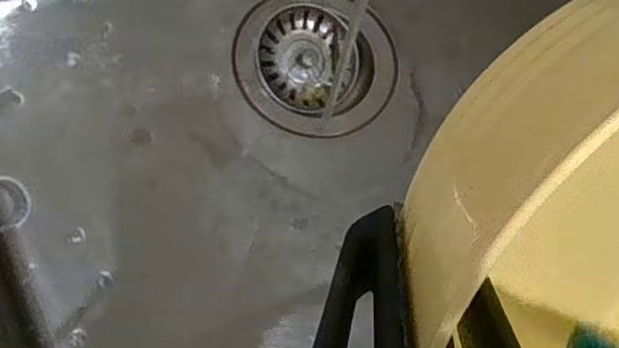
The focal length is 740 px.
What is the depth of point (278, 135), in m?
0.516
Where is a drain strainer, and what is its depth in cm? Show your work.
Position in the image: (288, 59)
Edge pixels: (234, 61), (395, 61)
Span in pixels = 395 - 234 = 161 px
Actual span ~ 11.8 cm
Distance = focal length * actual span / span in pixels = 740 * 11.8 / 161 = 54.2 cm
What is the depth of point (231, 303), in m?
0.482
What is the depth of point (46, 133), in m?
0.492
